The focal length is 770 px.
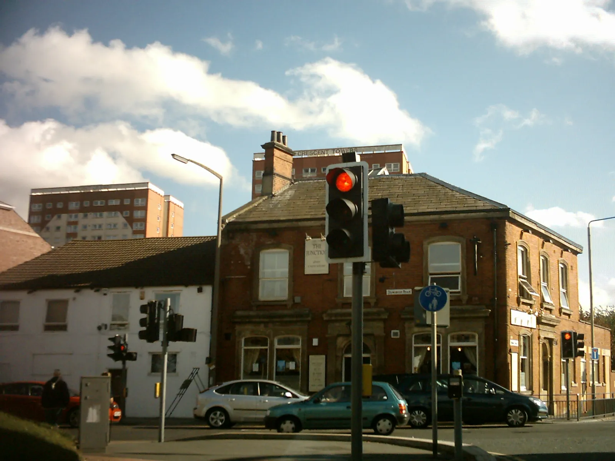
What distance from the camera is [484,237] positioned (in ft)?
96.3

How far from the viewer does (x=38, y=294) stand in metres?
34.9

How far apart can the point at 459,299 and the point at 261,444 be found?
14762 mm

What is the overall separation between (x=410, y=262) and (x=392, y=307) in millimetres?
1892

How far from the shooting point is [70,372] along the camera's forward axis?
33.8 m

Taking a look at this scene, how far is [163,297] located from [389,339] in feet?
33.3

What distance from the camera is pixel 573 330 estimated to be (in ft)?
120

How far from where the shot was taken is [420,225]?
99.0 feet

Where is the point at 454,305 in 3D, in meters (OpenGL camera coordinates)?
(5.60, -2.84, -29.17)

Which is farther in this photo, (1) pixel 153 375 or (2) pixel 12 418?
(1) pixel 153 375

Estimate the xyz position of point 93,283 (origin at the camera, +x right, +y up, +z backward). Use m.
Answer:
(-9.55, -2.38, -34.34)

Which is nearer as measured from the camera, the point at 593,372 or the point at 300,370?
the point at 300,370

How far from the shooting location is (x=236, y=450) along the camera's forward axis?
15172 mm

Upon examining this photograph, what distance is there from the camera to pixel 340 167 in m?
9.05

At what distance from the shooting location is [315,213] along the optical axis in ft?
105

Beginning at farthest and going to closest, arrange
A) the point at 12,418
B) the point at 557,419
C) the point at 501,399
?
the point at 557,419 → the point at 501,399 → the point at 12,418

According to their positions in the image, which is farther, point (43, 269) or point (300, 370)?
point (43, 269)

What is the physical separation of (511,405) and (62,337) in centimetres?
2028

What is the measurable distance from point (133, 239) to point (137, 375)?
879cm

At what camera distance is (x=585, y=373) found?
37719 millimetres

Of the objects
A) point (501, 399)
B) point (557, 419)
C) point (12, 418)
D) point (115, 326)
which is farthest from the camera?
point (115, 326)

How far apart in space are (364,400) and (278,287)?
37.1ft

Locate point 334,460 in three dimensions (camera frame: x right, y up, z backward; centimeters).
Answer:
(48, -404, -1347)
